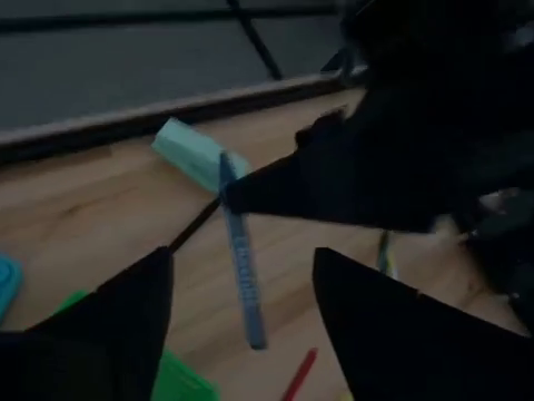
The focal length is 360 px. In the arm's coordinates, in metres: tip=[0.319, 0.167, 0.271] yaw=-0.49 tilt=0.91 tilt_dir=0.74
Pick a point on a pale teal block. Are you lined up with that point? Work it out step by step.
Pale teal block: pixel (190, 156)
Going straight down, the gripper lands at: (112, 354)
Offset right in the image ~ 0.055 m
Offset up in the image ~ 0.211 m
Image right, in the arm's axes = (cos(yaw), sin(yaw)) = (cos(-0.49), sin(-0.49)) = (0.882, -0.471)
Image up, in the arm's axes = (-sin(yaw), cos(yaw)) = (0.471, 0.882)
Move = offset right * image right + offset up * image up = 0.055 * (0.882, -0.471) + 0.211 * (0.471, 0.882) = (0.148, 0.160) m
Target = tip + move = (0.319, 0.167) + (0.148, 0.160) = (0.467, 0.327) m
Length of the move = sqrt(0.148**2 + 0.160**2) = 0.218 m
Lined up (within 0.02 m)? 0.218 >= 0.02, so no
